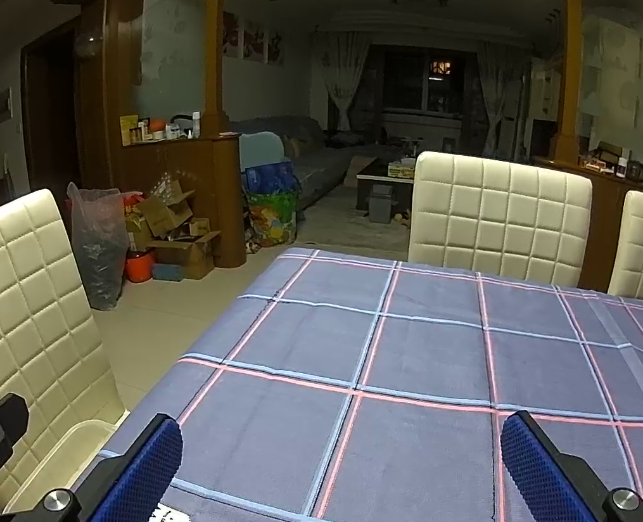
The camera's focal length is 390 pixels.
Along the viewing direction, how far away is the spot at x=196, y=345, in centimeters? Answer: Roughly 48.3cm from the viewpoint.
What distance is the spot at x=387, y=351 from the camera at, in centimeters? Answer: 46.9cm or so.
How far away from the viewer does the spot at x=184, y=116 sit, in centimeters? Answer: Close to 246.9cm.
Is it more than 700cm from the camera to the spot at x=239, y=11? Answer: No.
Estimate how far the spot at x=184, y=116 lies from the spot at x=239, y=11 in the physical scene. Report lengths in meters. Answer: Roughly 2.121m in a straight line.
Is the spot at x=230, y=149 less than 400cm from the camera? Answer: Yes.
